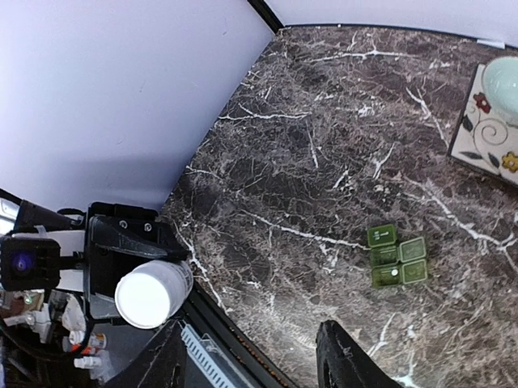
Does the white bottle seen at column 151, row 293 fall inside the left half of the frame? yes
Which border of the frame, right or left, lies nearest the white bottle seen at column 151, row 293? left
